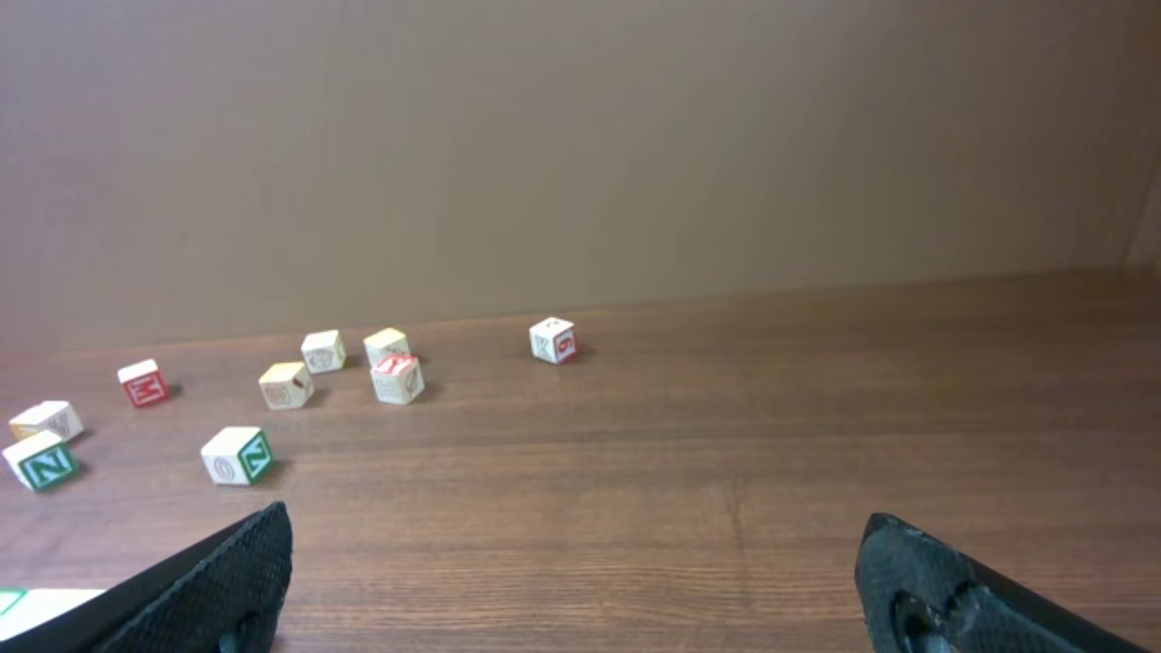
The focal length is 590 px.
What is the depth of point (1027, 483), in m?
0.341
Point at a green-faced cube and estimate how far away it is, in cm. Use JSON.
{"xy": [236, 454], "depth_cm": 40.7}
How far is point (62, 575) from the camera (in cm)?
35.7
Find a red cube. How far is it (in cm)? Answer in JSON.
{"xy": [138, 378], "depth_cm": 53.9}
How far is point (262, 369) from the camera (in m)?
0.587
